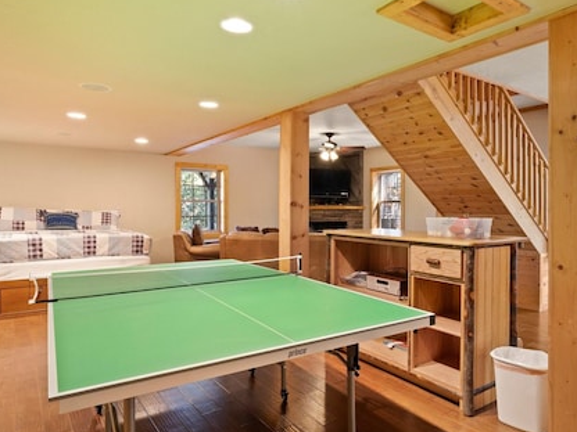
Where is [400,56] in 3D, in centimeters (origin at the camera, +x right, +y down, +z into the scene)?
(74, -105, 267)

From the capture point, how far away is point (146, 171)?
8.33m

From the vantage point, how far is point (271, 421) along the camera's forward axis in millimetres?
2494

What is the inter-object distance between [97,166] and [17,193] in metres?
1.22

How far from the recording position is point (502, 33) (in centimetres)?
219

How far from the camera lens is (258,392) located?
2.91m

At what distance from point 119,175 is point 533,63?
6.99 metres

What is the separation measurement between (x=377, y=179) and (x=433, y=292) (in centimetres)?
612

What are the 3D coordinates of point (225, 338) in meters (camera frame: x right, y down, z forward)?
(-0.21, 0.43, 1.54)

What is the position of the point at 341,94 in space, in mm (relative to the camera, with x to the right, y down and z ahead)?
(469, -1038, 3564)

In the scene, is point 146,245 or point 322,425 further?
point 146,245

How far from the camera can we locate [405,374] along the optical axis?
2.95 metres

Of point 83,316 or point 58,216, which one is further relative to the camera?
point 58,216

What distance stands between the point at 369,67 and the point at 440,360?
220cm

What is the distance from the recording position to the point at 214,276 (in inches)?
118

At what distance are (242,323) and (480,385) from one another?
5.48 feet

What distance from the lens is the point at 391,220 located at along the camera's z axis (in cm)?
870

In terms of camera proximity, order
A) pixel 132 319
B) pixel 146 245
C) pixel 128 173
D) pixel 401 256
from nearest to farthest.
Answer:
pixel 132 319, pixel 401 256, pixel 146 245, pixel 128 173

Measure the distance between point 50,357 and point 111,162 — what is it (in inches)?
284

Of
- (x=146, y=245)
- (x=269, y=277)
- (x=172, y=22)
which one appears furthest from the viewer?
(x=146, y=245)

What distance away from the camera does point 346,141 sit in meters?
8.11

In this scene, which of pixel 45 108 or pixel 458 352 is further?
pixel 45 108

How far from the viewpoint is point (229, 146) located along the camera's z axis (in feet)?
29.2
